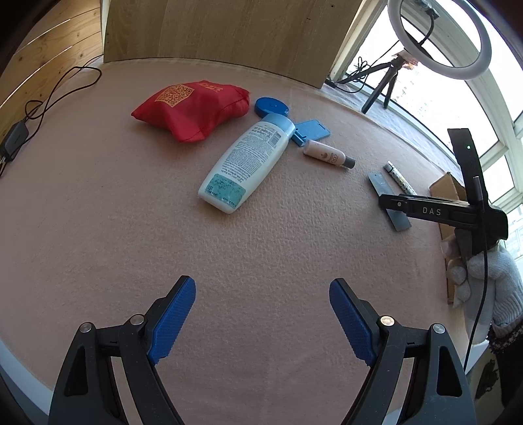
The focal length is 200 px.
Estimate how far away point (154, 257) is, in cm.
14.5
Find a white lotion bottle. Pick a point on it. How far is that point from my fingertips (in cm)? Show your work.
Where the fingertips would meet: pixel (262, 275), depth ~ 13.1 cm
White lotion bottle: pixel (247, 163), depth ~ 17.7 cm
Forward = object depth - fingertip depth = 17.7 - 13.1 = 4.6 cm
Right of the fingertips ~ -1.4 cm
Down from the fingertips ~ -8.8 cm
Total distance = sqrt(forward**2 + right**2 + down**2) = sqrt(4.6**2 + (-1.4)**2 + (-8.8)**2) = 10.0 cm
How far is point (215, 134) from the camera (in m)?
0.217
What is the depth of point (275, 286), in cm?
16.2
